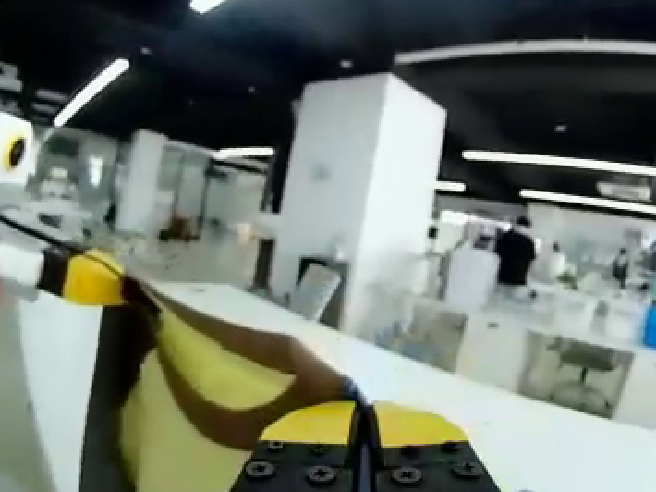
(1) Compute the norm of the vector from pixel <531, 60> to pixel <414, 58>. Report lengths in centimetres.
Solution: 100.8 centimetres
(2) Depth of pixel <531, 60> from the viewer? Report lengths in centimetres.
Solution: 253.5 centimetres
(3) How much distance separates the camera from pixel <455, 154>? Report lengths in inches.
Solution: 217.4 inches
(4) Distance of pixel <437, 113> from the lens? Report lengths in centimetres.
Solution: 374.7 centimetres
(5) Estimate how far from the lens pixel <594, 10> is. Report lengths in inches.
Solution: 72.7 inches
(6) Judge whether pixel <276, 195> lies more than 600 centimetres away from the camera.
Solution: no
